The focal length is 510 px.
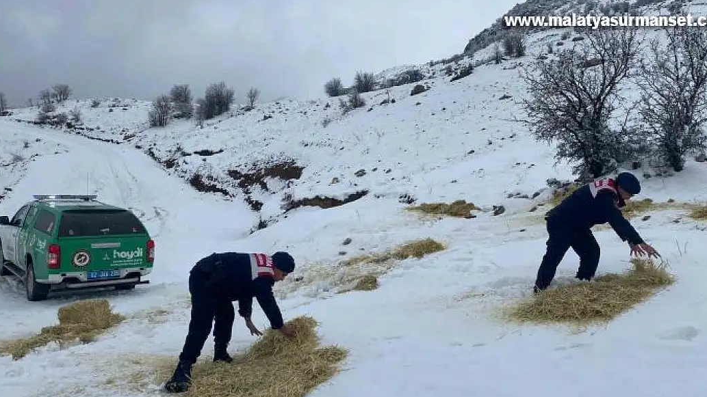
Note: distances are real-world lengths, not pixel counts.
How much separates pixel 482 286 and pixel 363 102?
101 ft

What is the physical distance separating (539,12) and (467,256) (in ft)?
167

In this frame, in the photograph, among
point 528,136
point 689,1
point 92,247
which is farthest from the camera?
point 689,1

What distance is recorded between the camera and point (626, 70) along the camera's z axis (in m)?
13.4

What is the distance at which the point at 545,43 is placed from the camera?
36.2 m

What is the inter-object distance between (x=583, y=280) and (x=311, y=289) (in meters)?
4.63

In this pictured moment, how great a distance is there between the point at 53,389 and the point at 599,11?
42.3 metres

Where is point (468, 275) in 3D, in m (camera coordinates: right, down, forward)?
(1.63, 1.09, 7.28)

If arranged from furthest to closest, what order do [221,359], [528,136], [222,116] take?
[222,116], [528,136], [221,359]

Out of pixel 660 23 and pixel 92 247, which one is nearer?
pixel 92 247

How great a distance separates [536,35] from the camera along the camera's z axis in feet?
135

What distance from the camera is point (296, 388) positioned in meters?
4.17

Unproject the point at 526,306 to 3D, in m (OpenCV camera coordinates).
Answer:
(1.79, 1.12, 5.33)

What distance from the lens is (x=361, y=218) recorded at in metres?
14.2

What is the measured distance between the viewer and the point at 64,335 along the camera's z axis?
6726 mm

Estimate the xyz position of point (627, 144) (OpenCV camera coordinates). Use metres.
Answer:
(6.92, -1.37, 13.03)

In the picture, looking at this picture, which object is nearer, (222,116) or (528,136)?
(528,136)

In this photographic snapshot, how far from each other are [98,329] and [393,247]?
225 inches

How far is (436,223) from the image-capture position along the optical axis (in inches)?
501

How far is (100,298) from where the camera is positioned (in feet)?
30.4

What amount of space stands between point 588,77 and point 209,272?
39.5 feet

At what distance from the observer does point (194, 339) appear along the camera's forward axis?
496cm
